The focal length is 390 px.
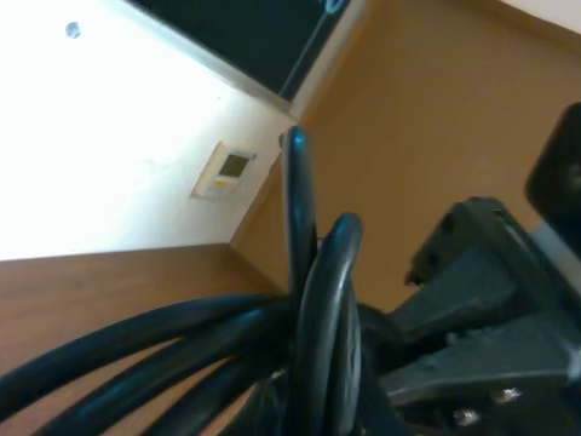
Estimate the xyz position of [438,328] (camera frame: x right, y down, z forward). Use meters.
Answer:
(0.048, 0.036, 0.124)

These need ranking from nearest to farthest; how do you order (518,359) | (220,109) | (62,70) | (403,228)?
(518,359), (62,70), (220,109), (403,228)

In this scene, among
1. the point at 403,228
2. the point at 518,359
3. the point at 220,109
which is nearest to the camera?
the point at 518,359

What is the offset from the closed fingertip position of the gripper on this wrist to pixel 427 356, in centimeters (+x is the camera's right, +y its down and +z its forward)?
(3.5, 1.0, 2.5)

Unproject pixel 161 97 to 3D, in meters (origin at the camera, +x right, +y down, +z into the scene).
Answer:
(-0.199, -0.188, 0.632)

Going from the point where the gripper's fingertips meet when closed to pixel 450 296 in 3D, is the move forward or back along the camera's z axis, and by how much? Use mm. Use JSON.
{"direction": "forward", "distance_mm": 35}

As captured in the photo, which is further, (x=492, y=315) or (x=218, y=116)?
(x=218, y=116)

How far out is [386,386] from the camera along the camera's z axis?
0.114 m

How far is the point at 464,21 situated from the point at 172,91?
61.6 centimetres

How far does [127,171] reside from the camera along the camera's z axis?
0.665 meters

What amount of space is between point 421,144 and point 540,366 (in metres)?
0.794

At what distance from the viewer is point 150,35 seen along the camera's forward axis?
0.562 meters

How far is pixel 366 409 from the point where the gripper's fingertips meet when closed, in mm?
35

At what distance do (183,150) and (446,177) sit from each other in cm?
53.9

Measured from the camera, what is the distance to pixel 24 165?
53.1 centimetres

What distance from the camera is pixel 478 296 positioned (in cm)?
12.8

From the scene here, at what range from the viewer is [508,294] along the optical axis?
0.128 metres

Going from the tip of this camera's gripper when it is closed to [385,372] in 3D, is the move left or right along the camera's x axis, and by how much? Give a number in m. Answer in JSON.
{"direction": "right", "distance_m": 0.021}

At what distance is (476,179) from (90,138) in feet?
2.318

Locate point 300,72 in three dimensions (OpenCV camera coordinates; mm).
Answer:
(27, -353, 952)

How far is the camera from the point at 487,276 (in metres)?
0.134

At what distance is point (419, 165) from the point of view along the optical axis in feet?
2.794

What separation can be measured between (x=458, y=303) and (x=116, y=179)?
636mm

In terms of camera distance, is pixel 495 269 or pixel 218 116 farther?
pixel 218 116

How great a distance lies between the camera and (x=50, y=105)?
51.1cm

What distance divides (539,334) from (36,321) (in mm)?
574

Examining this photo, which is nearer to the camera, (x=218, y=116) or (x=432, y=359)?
(x=432, y=359)
